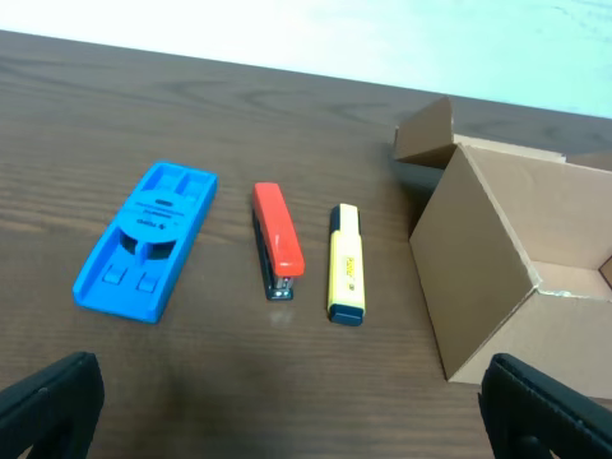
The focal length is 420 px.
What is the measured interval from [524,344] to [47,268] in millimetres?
299

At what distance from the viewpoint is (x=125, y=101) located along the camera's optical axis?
1.434 ft

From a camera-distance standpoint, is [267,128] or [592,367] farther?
[267,128]

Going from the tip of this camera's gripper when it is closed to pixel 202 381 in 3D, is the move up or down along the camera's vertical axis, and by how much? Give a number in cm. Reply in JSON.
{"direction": "down", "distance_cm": 5.4}

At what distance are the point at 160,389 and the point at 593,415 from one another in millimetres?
211

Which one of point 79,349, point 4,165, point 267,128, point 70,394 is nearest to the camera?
point 70,394

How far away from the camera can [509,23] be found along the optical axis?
59.4 centimetres

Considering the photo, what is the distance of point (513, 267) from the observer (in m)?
0.220

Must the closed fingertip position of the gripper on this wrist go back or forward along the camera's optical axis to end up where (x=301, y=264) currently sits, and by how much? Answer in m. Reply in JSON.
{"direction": "forward", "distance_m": 0.171}

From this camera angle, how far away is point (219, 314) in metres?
0.271

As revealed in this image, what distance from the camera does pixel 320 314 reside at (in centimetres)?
28.9

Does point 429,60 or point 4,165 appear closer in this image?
point 4,165

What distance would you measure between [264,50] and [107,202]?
35.0 centimetres

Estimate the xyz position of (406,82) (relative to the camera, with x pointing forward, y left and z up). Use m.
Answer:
(0.632, -0.151, 0.223)

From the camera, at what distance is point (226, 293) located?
0.284 meters

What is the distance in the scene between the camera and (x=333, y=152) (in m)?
0.450

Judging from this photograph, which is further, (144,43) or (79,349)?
(144,43)

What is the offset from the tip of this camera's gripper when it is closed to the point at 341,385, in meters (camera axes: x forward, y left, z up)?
(0.158, -0.026, -0.061)

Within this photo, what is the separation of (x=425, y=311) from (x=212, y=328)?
0.156 m

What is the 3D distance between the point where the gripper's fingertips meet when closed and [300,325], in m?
0.185

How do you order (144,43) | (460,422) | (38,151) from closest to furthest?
(460,422) → (38,151) → (144,43)

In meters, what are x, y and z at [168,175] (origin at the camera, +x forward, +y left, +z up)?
(0.337, 0.113, 0.045)

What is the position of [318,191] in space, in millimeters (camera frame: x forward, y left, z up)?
(391, -11, 35)

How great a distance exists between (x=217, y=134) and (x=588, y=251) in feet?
1.194

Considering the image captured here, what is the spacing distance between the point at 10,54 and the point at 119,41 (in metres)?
0.128

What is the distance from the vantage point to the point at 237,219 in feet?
1.112

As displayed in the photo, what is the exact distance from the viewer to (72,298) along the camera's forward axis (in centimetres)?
25.4
